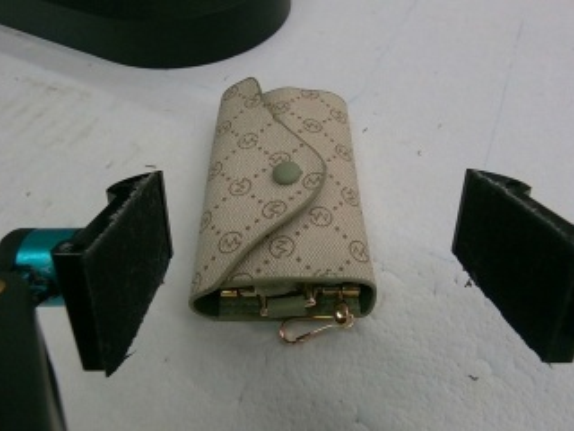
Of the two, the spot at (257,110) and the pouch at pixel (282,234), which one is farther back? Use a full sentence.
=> Checking the spot at (257,110) against the pouch at pixel (282,234), the farther from the camera turns out to be the spot at (257,110).
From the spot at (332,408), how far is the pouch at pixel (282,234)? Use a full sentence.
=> The distance separating the spot at (332,408) and the pouch at pixel (282,234) is roughly 5.7 centimeters.
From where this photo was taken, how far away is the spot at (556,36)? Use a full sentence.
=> The spot at (556,36) is at a depth of 24.6 centimeters.
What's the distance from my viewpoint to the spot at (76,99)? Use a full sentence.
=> The camera sees the spot at (76,99) at a depth of 21.6 centimeters.
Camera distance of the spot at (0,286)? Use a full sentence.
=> The z-distance from the camera to the spot at (0,286) is 6.2 centimeters.
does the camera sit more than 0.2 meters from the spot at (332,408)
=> No
